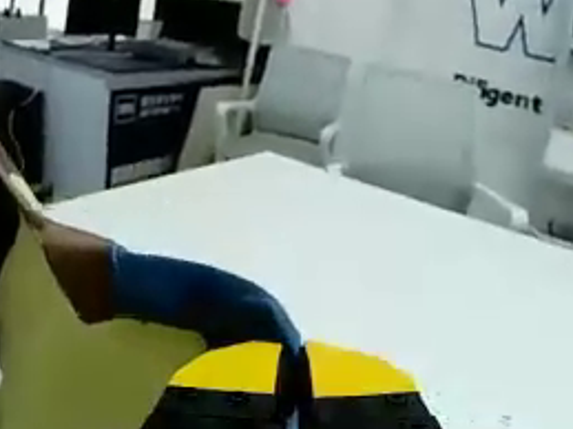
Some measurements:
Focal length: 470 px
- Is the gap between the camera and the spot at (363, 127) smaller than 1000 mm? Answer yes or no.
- No
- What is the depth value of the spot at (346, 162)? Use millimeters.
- 1500 mm
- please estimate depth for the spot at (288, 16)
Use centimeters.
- 254 cm
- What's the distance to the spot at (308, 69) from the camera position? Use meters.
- 2.44 m
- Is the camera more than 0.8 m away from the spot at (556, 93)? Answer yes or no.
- Yes
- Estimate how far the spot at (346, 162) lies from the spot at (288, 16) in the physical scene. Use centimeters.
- 144 cm
